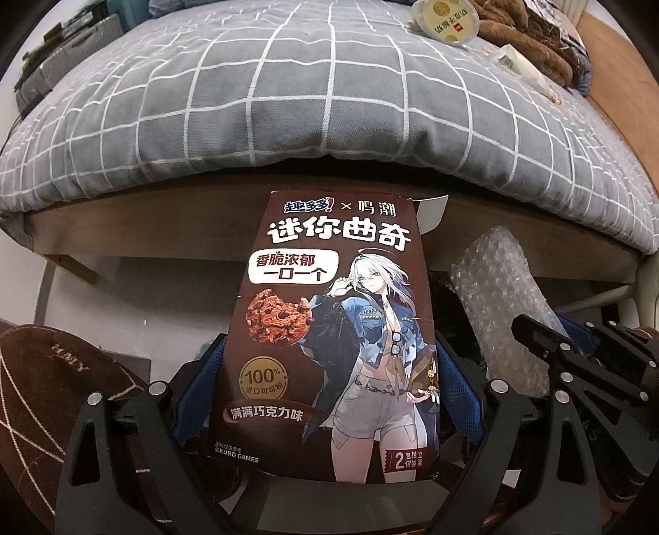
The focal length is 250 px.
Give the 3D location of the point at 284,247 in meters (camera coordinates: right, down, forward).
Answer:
(-0.021, -0.011, 0.123)

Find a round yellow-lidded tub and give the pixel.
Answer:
(446, 18)

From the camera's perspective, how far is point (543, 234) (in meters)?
0.24

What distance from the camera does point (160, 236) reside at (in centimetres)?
28.4

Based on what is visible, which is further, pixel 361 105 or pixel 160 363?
pixel 160 363

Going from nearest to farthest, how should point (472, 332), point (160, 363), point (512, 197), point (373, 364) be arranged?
point (373, 364) < point (512, 197) < point (472, 332) < point (160, 363)

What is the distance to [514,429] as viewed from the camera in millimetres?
45

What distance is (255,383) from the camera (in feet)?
0.28

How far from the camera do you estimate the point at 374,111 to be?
0.420ft

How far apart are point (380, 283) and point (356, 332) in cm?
2.5

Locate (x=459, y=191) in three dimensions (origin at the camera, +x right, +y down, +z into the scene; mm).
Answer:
(126, -76, 211)

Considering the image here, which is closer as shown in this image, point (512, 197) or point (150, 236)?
point (512, 197)

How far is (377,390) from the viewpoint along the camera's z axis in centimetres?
8.4

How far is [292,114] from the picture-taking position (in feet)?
0.42

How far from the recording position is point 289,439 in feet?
0.24

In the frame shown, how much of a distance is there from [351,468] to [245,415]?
0.04 m

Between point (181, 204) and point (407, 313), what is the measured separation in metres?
0.24

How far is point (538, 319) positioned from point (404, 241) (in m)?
0.12
